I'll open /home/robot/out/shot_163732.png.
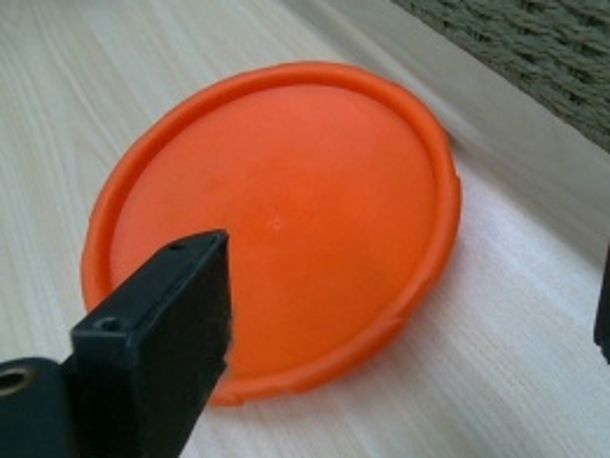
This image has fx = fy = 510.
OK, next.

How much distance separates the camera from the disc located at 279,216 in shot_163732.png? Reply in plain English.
The distance between the lens and the disc located at 279,216 in shot_163732.png is 212 mm.
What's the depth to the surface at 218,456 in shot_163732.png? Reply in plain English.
The camera sees the surface at 218,456 in shot_163732.png at a depth of 176 mm.
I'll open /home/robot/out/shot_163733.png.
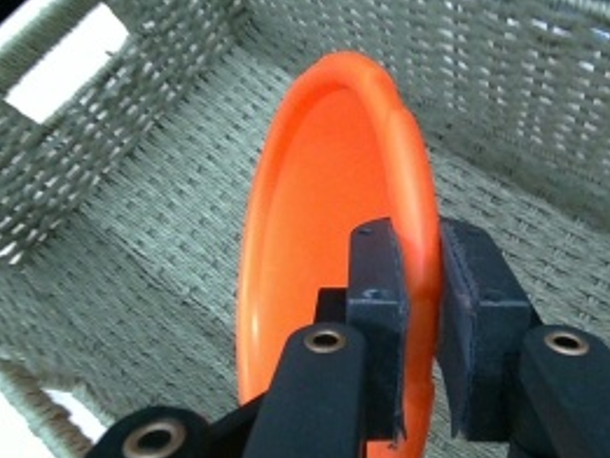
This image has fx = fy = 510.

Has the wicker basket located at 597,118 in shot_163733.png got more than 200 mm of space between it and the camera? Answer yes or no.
Yes
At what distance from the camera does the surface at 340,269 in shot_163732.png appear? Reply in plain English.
The distance from the camera to the surface at 340,269 in shot_163732.png is 191 mm.
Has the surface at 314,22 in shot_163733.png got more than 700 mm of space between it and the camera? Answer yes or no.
No
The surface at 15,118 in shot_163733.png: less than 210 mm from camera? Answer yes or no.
No
